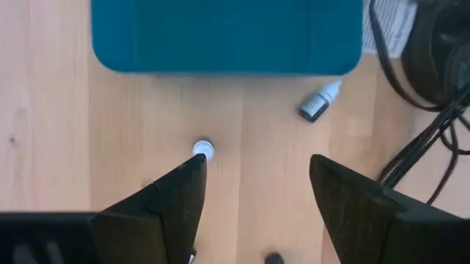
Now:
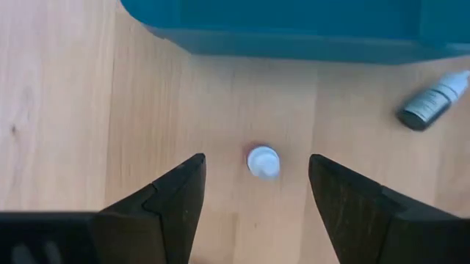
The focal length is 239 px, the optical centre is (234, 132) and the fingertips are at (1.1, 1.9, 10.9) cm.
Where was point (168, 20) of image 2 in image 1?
[132, 67]
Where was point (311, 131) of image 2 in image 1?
[239, 127]
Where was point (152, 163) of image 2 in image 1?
[125, 160]
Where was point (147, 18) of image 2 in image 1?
[116, 67]
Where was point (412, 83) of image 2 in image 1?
[307, 88]
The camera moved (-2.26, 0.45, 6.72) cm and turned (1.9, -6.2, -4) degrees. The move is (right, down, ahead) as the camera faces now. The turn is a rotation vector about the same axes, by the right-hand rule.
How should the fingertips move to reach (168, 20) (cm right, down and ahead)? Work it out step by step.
In image 1: (132, 67)
Lens distortion: small
Corrected for the turn = (132, 67) rotated by (-1.9, 6.2, 4) degrees = (166, 72)
Parallax in y = 72 − 20 = 52 px
Pixels from centre = 72 − 132 = -60 px
Depth = (focal length × move down − pixels from centre × move ahead) ÷ parallax = (239 × 0.45 − (-60) × 6.72) ÷ 52 = (107.55 − (-403.2)) ÷ 52 = 510.75 ÷ 52 = 9.8 cm
Right of the camera = (x − centre x) × depth ÷ focal length = (168 − 234) × 9.8 ÷ 239 = -2.7 cm
Down from the camera = (y − centre y) × depth ÷ focal length = (20 − 132) × 9.8 ÷ 239 = -4.6 cm
Offset = (right, down, depth) − fingertips = (-2.7, -4.6, 9.8) − (1.1, 1.9, 10.9) = (-3.8, -6.5, -1.1) cm
Between the fingers? no
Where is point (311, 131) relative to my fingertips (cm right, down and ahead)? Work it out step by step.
In image 1: (239, 127)
Lens distortion: small
Corrected for the turn = (239, 127) rotated by (-1.9, 6.2, 4) degrees = (265, 136)
Parallax in x = 265 − 311 = -46 px
Pixels from centre = 265 − 234 = 31 px
Depth = (focal length × move right − pixels from centre × move ahead) ÷ parallax = (239 × (-2.26) − 31 × 6.72) ÷ (-46) = (-540.14 − 208.32) ÷ (-46) = -748.46 ÷ (-46) = 16.3 cm
Right of the camera = (x − centre x) × depth ÷ focal length = (311 − 234) × 16.3 ÷ 239 = 5.3 cm
Down from the camera = (y − centre y) × depth ÷ focal length = (131 − 132) × 16.3 ÷ 239 = -0.1 cm
Offset = (right, down, depth) − fingertips = (5.3, -0.1, 16.3) − (1.1, 1.9, 10.9) = (4.2, -2.0, 5.4) cm
Between the fingers? no
